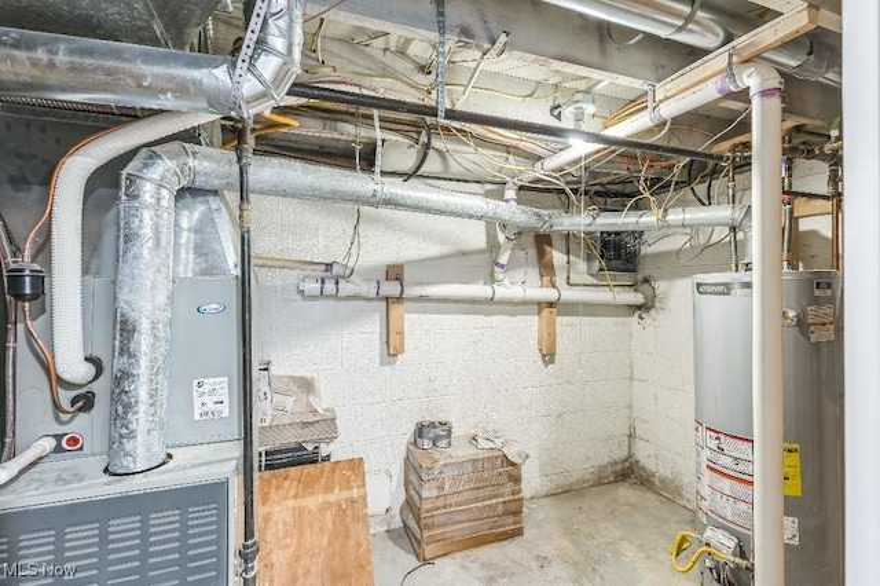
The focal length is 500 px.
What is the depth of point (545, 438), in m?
2.67
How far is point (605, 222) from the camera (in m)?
2.21
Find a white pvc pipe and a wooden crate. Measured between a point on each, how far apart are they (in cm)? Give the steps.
White pvc pipe: pixel (465, 292), depth: about 236.3 cm
Wooden crate: pixel (459, 498), depth: about 212.8 cm
Gap across the image: about 88.6 cm
Depth gap = 236.3 - 212.8 = 23.5 cm
Total distance = sqrt(gap across the image^2 + depth gap^2) = sqrt(88.6^2 + 23.5^2) = 91.7 cm
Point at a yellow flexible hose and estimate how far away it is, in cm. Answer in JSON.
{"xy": [696, 556], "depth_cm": 137.4}
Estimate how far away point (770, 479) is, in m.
1.18
